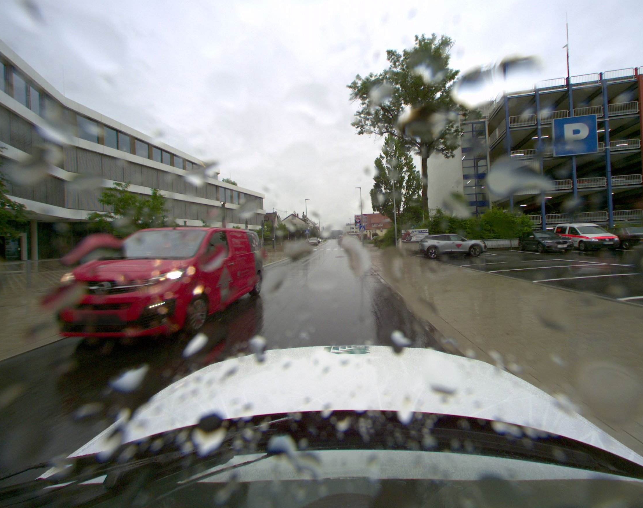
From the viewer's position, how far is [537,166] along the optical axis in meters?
23.8

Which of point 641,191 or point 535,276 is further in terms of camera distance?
point 641,191

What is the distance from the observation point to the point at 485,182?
31.4 meters

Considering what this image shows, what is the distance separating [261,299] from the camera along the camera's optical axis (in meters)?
7.51

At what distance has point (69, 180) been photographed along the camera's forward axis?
1336 inches

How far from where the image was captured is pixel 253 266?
7675 millimetres

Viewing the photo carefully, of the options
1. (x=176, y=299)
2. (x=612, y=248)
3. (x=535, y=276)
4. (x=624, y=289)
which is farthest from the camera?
(x=612, y=248)

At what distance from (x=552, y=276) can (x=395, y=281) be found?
15.7 ft

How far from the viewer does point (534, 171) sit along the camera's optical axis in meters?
23.8

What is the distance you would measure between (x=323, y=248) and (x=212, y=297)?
3662 centimetres

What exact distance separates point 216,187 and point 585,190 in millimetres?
57348

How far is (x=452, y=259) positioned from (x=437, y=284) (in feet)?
33.4

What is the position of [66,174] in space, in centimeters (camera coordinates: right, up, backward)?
(-2861, 897, -3358)

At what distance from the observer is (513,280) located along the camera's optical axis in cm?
802

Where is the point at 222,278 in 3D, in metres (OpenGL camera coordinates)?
(-1.93, -0.46, -5.76)

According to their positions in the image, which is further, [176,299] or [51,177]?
[51,177]

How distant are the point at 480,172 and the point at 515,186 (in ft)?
18.9

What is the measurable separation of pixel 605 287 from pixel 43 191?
42694mm

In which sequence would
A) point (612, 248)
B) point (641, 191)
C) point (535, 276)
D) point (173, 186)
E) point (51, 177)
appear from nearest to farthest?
point (535, 276)
point (612, 248)
point (641, 191)
point (51, 177)
point (173, 186)

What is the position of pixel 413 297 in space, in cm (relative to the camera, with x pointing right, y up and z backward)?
(235, -109, -708)

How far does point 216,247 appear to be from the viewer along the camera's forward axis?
5307mm

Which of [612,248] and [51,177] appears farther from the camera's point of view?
[51,177]

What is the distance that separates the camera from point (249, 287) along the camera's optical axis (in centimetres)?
737
